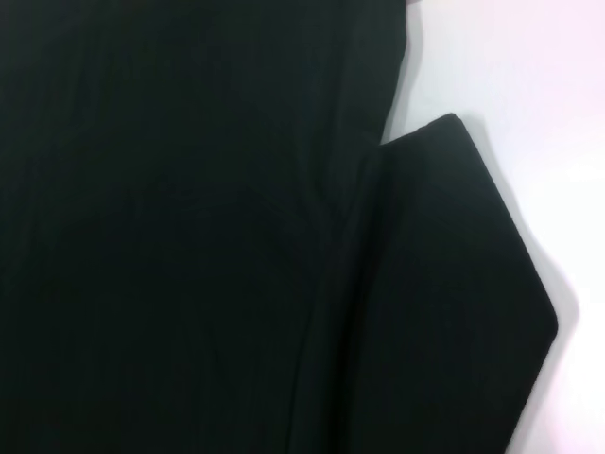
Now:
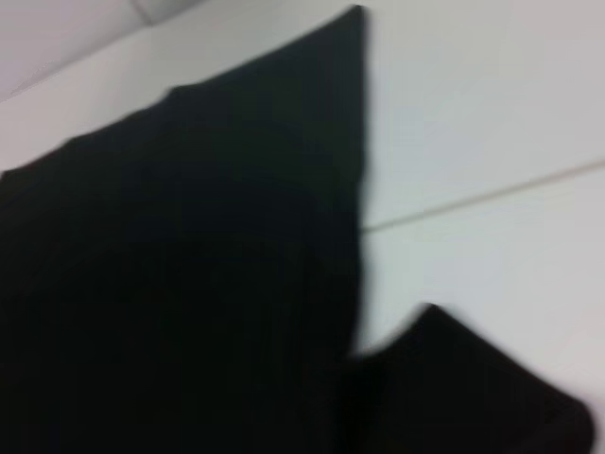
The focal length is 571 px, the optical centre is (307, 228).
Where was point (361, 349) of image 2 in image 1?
[389, 138]
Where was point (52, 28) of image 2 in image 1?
out of view
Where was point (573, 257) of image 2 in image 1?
out of view
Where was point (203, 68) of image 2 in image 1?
out of view
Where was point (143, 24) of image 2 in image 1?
out of view
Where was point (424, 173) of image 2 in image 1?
out of view
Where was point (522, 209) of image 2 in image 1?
out of view
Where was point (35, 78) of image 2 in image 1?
out of view
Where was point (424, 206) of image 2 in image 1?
out of view
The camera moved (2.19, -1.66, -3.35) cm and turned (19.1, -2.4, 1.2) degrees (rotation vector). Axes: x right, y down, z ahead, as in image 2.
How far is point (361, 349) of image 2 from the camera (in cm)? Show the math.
In image 1: (389, 138)
Lens distortion: small
Corrected for the turn = (389, 138) rotated by (-19.1, 2.4, -1.2) degrees = (414, 328)
Disparity in x = 414 - 361 = 53 px
Pixels from centre = 414 - 307 = 107 px
Depth = (focal length * move right - pixels from centre * move ahead) / disparity = (571 * 2.19 - 107 * (-3.35)) / 53 = (1250.49 - (-358.45)) / 53 = 1608.94 / 53 = 30.4 cm
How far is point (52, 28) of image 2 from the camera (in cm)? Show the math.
In image 1: out of view, so can't triangulate
Depth ~ 93.3 cm
